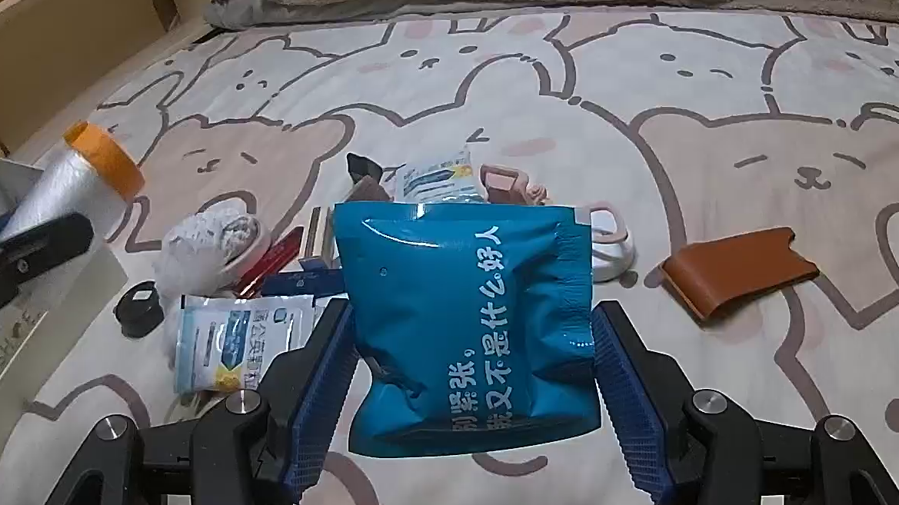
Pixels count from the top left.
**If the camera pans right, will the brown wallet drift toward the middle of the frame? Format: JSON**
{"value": "yes"}

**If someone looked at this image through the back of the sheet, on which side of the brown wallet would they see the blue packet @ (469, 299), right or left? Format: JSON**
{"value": "right"}

